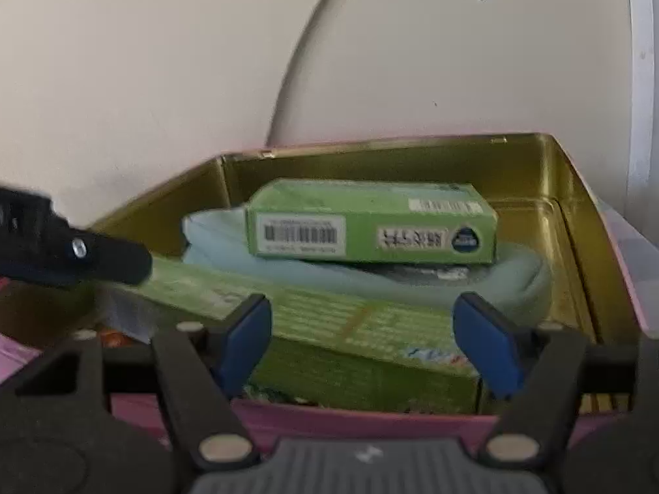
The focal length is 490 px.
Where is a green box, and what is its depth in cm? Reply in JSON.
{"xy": [311, 220], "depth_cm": 22.3}
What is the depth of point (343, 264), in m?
0.230
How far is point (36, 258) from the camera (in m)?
0.113
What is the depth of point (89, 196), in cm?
45.4
